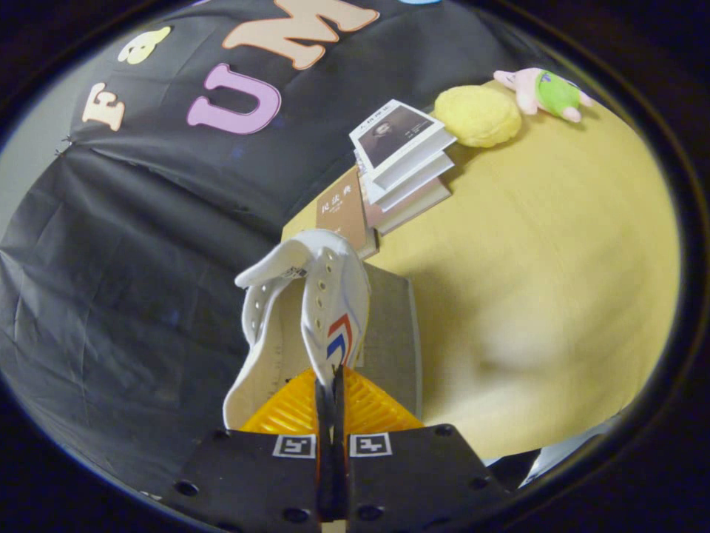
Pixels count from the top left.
Question: What's the distance to the spot at pixel (413, 276) from the camera position? A rough figure will do. Reply in plain English.
Answer: The spot at pixel (413, 276) sits about 405 mm away.

Question: What's the distance to the spot at pixel (297, 180) from the camera position? A rough figure will do. Reply in plain English.
Answer: The spot at pixel (297, 180) sits about 898 mm away.

Question: What's the distance to the brown book at pixel (341, 212) from the camera position? A rough figure will do. Reply in plain English.
Answer: The brown book at pixel (341, 212) sits about 569 mm away.

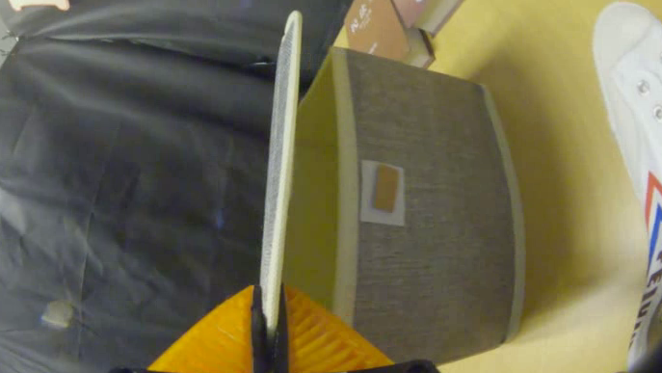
Question: What's the distance to the storage box at pixel (434, 202) from the camera position? A rough figure will do. Reply in plain English.
Answer: The storage box at pixel (434, 202) sits about 203 mm away.

Question: What's the distance to the spot at pixel (118, 188) from the camera position? A rough figure will do. Reply in plain English.
Answer: The spot at pixel (118, 188) sits about 777 mm away.

Question: What's the distance to the spot at pixel (423, 262) from the camera position? A rough figure will do. Reply in plain English.
Answer: The spot at pixel (423, 262) sits about 185 mm away.

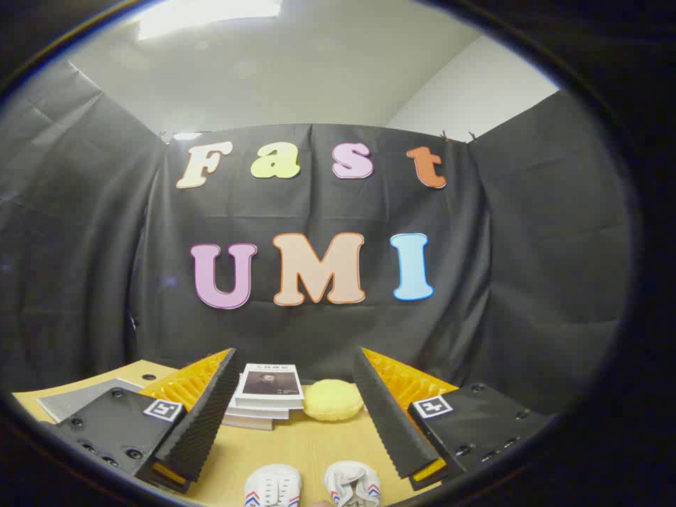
Question: What's the distance to the black cloth wall at pixel (303, 332) from the camera position? A rough figure will do. Reply in plain English.
Answer: The black cloth wall at pixel (303, 332) sits about 886 mm away.

Question: What's the distance to the round yellow cushion at pixel (332, 399) from the camera position? A rough figure will do. Reply in plain English.
Answer: The round yellow cushion at pixel (332, 399) sits about 465 mm away.

Question: What's the distance to the spot at pixel (224, 218) from the camera position? A rough figure will do. Reply in plain English.
Answer: The spot at pixel (224, 218) sits about 962 mm away.

